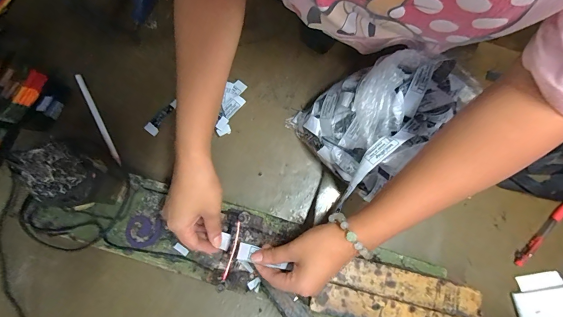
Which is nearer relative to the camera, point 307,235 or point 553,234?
point 307,235

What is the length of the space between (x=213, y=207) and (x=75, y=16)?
43.1 centimetres

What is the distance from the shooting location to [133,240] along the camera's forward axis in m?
0.420

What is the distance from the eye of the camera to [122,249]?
419mm

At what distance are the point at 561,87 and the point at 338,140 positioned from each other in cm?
22.7

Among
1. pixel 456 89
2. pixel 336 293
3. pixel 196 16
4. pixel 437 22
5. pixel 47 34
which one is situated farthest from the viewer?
pixel 47 34

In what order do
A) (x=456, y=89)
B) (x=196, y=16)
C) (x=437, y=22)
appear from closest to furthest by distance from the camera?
(x=437, y=22) < (x=196, y=16) < (x=456, y=89)

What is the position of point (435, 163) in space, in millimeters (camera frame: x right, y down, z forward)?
(139, 4, 292)

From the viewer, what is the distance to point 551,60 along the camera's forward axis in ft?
0.782

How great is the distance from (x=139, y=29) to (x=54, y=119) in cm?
19.6

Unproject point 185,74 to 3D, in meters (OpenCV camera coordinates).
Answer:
(-0.105, -0.091, 0.335)

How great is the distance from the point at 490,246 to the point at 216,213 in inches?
15.81

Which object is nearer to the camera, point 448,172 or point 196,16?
point 448,172

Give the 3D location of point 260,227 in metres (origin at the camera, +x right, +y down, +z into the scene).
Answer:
(-0.030, 0.096, 0.436)

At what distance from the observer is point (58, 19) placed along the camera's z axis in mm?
503

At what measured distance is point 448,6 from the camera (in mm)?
248

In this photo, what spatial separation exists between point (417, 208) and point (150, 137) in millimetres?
378

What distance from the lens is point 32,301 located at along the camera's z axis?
0.409 m

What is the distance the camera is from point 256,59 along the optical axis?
509 millimetres

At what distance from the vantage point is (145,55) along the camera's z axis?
1.658 feet

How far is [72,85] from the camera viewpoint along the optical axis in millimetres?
476

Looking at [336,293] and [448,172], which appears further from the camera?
[336,293]

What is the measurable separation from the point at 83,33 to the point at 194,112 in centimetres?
33.3
